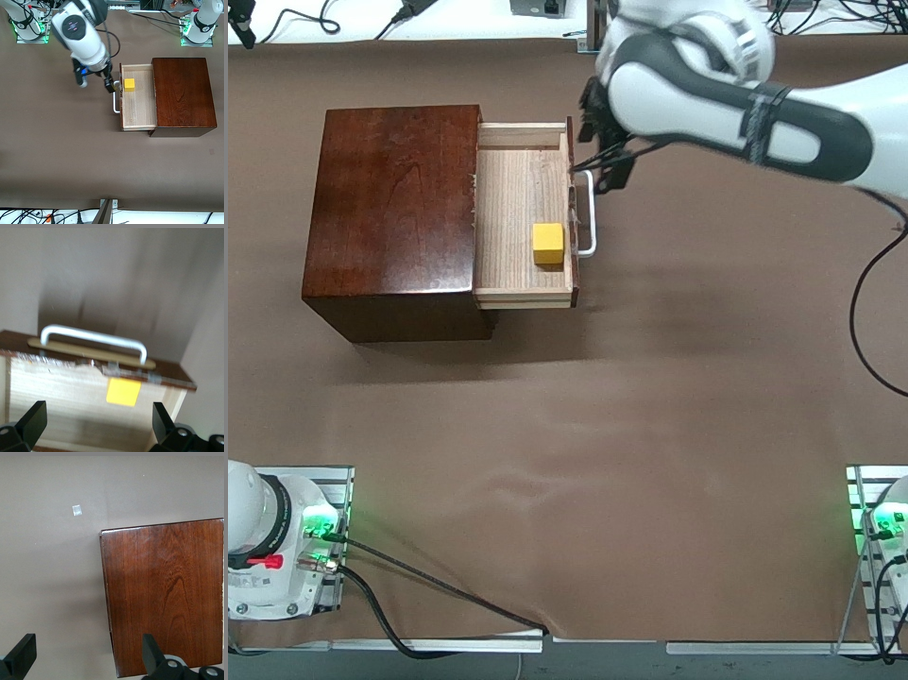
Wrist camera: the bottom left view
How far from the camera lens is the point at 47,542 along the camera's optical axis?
552mm

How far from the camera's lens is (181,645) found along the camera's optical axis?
1.389 feet

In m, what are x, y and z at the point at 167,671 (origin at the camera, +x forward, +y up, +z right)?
(0.099, -0.056, 0.030)

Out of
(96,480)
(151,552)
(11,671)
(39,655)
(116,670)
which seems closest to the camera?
(11,671)

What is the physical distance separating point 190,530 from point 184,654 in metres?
0.28

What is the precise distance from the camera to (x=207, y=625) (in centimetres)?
42.2

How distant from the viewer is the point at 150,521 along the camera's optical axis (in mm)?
579

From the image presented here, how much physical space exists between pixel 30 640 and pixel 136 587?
0.918 feet

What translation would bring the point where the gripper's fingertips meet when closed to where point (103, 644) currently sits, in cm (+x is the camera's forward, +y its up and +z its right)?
(46.2, -20.2, -0.8)

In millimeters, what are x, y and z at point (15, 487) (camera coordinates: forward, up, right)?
(517, 239, -287)

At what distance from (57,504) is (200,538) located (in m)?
0.40

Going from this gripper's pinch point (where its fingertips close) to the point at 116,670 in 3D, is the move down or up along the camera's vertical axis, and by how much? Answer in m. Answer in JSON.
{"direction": "down", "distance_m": 0.176}

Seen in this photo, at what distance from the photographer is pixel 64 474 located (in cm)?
52.7

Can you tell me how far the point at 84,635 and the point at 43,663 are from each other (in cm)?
17.6

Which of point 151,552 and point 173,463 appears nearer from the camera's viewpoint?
point 151,552

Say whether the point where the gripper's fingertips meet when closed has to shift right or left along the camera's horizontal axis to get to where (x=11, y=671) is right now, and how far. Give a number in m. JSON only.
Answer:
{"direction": "left", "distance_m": 0.043}

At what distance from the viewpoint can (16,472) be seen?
51.2 centimetres

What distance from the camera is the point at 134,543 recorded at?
37.3cm

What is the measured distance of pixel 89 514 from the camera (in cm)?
55.4

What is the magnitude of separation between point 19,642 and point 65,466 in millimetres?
537

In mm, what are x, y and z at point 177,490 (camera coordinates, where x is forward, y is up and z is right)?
(573, 240, 201)

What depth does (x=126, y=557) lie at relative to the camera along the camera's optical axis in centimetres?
37.5

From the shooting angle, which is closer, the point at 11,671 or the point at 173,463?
the point at 11,671

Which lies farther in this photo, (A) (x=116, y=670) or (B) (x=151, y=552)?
(A) (x=116, y=670)

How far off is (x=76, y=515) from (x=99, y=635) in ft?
1.32

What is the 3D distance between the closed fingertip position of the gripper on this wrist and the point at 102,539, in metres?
0.24

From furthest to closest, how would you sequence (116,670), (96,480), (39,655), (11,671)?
(39,655) > (96,480) > (116,670) > (11,671)
